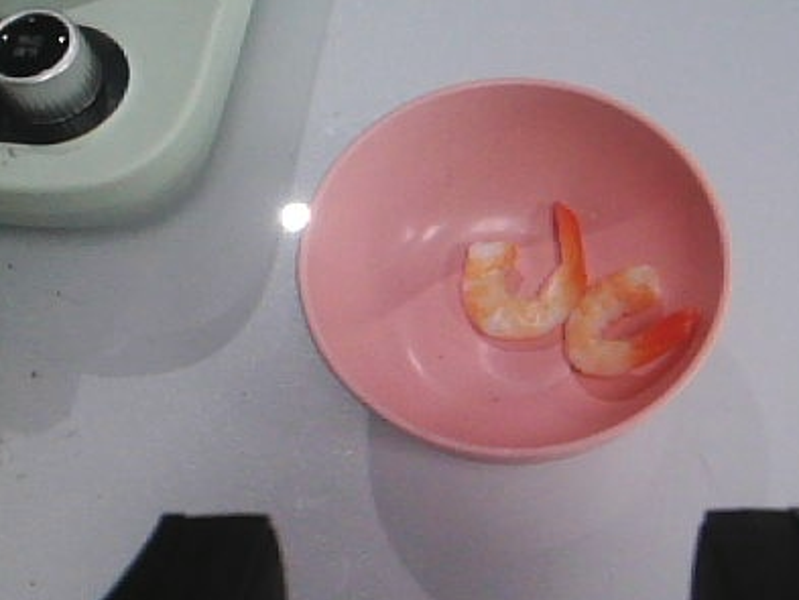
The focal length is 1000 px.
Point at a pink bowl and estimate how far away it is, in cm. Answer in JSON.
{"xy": [468, 165], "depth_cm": 35.4}
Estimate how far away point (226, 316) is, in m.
0.37
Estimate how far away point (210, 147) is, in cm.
36.6
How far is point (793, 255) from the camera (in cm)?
37.6
